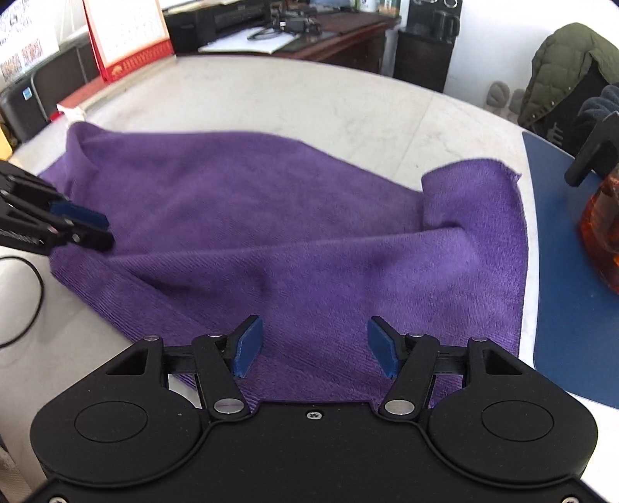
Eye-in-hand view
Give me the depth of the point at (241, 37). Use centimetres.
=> About 64.2 centimetres.
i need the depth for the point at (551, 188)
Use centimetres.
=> It's 25.1 centimetres away.
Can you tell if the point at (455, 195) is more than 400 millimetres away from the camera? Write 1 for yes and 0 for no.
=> 0
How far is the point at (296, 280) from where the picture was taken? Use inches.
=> Roughly 7.1 inches from the viewpoint.
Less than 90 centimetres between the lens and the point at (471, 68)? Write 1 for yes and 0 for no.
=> 0
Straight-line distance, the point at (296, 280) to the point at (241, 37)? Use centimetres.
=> Estimated: 81.4 centimetres.
